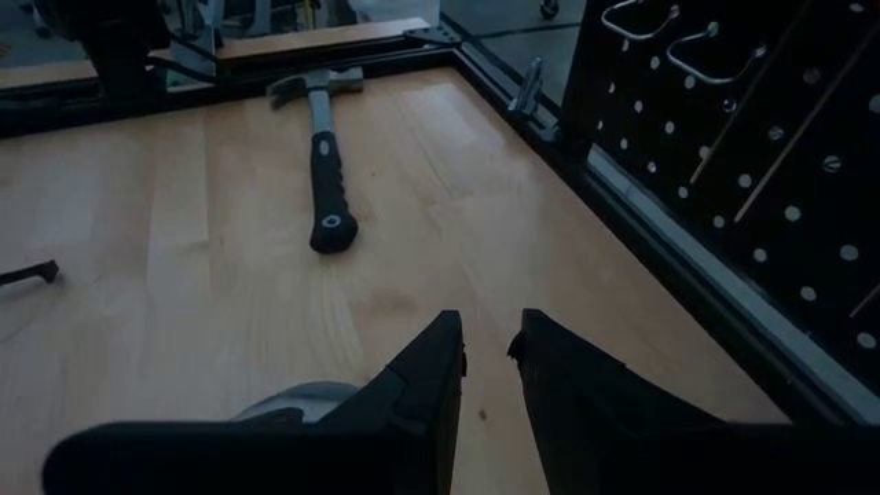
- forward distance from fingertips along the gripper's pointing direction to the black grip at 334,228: 0.216 metres
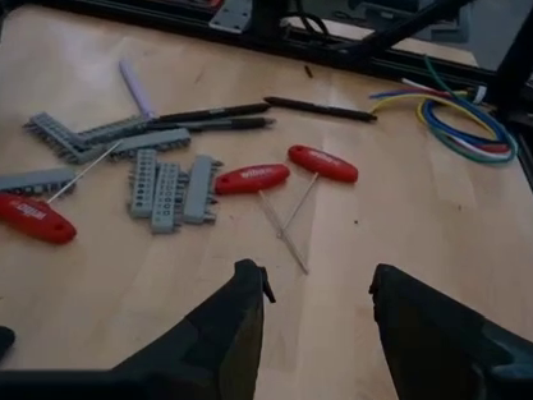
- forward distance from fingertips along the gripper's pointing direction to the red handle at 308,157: 0.330 metres
